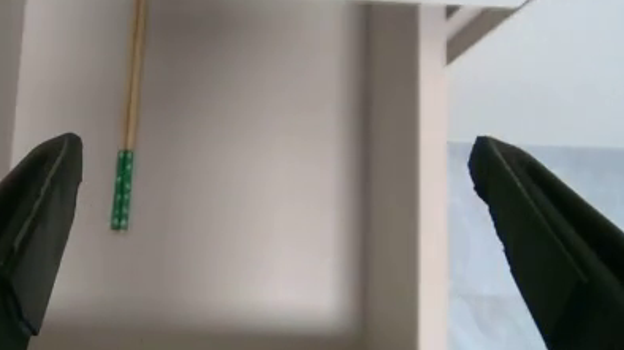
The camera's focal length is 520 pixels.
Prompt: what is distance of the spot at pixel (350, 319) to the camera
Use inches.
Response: Roughly 17.3 in.

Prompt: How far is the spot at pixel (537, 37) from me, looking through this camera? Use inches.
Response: Roughly 13.5 in.

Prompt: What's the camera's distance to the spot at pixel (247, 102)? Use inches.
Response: Roughly 17.1 in.

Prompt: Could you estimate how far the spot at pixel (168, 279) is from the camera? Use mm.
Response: Roughly 425 mm.

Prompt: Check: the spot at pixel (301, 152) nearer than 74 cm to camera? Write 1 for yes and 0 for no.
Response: 1

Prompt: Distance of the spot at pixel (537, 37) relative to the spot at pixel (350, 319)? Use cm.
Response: Roughly 25.3 cm.

